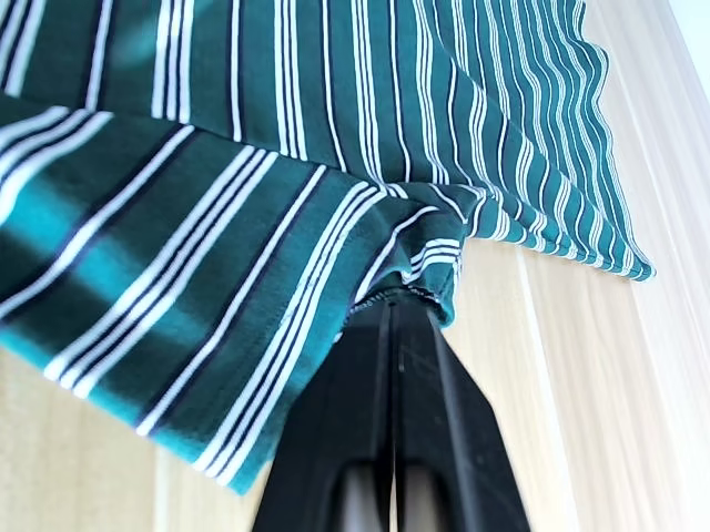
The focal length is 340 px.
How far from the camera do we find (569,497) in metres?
0.18

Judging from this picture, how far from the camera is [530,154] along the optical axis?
0.767 ft

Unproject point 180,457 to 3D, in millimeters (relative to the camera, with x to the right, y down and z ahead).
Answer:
(-50, 47, 92)

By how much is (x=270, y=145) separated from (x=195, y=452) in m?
0.10

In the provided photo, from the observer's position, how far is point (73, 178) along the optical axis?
0.286ft

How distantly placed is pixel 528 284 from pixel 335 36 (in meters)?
0.17

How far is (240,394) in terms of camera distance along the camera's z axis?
100 mm

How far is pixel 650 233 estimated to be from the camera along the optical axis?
34.6cm

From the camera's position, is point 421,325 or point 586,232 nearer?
point 421,325

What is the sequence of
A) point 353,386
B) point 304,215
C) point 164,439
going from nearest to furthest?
point 353,386
point 164,439
point 304,215

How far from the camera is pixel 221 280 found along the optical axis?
104mm

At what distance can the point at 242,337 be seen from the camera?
104 mm

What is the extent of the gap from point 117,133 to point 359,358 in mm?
96

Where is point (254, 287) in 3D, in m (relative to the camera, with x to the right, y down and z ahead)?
(-0.035, 0.001, 0.109)

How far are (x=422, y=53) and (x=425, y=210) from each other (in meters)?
0.11

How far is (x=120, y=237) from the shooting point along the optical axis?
9.1 cm

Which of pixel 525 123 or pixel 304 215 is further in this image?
pixel 525 123

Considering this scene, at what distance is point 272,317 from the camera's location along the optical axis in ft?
0.36

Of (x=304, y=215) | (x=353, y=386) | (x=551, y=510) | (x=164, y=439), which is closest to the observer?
(x=353, y=386)

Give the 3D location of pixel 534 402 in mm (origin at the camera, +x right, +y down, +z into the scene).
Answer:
(92, 64, 183)

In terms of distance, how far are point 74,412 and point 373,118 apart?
0.517 feet

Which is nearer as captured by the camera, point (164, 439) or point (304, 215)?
point (164, 439)

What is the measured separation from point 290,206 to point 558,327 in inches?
7.25
